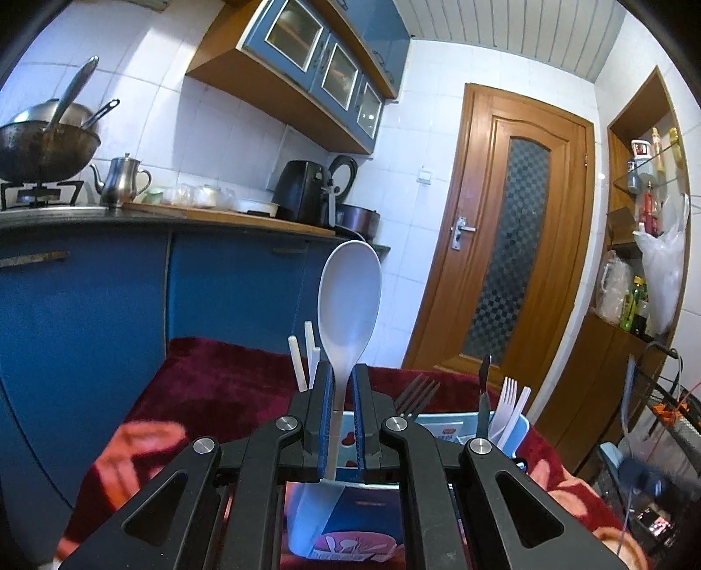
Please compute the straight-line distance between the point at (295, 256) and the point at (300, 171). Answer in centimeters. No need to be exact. 47 cm.
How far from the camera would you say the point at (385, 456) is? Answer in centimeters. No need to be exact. 7 cm.
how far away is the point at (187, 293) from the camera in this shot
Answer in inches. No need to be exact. 19 in.
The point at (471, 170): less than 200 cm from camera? Yep.
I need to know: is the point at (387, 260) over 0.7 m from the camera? Yep.
